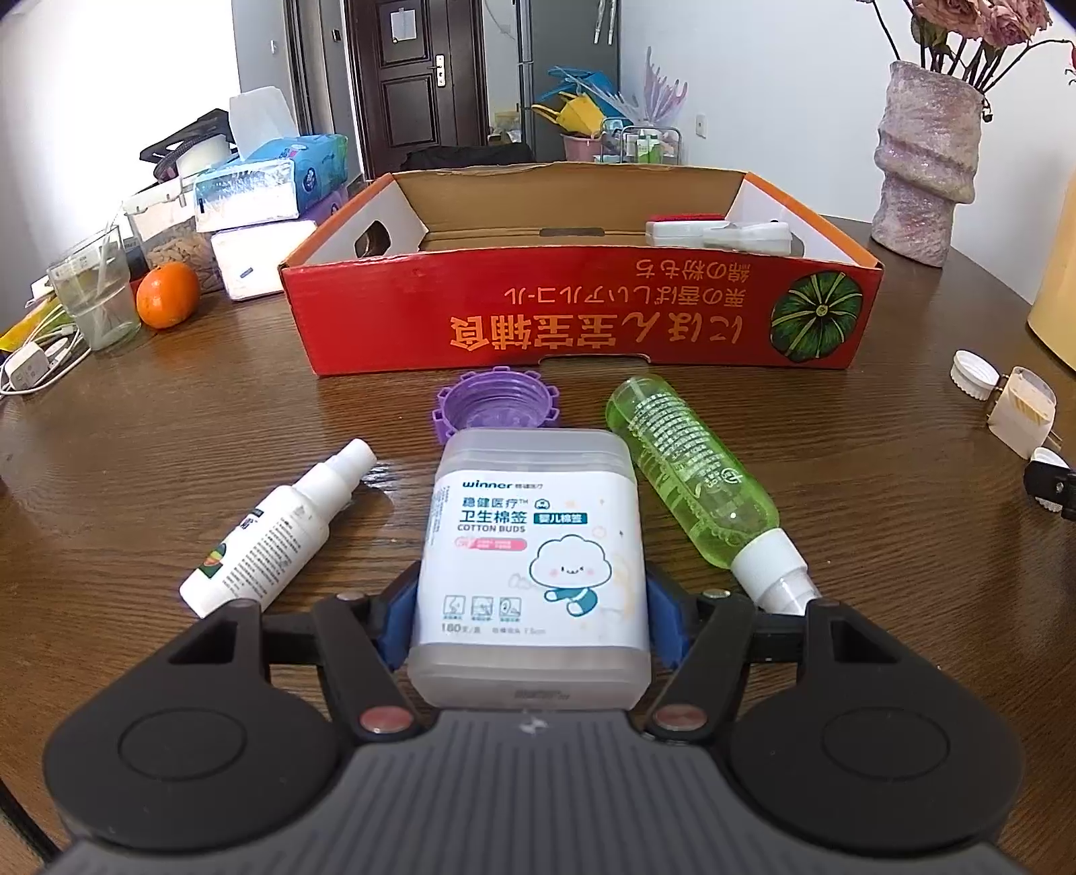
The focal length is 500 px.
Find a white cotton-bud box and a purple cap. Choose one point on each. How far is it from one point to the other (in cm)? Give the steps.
White cotton-bud box: at (531, 559), depth ~ 12.4 cm
Purple cap: at (497, 407), depth ~ 22.7 cm
Difference in the image plane ~ 4.9 cm
Depth difference = 22.7 - 12.4 = 10.3 cm
Straight-line distance = sqrt(difference in the image plane**2 + depth difference**2) = sqrt(4.9**2 + 10.3**2) = 11.4 cm
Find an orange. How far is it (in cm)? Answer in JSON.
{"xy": [168, 295], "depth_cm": 33.1}
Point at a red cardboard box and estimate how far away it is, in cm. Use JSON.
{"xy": [578, 316], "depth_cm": 24.6}
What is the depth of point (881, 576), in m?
0.16
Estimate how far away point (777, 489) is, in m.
0.20
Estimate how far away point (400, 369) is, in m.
0.27
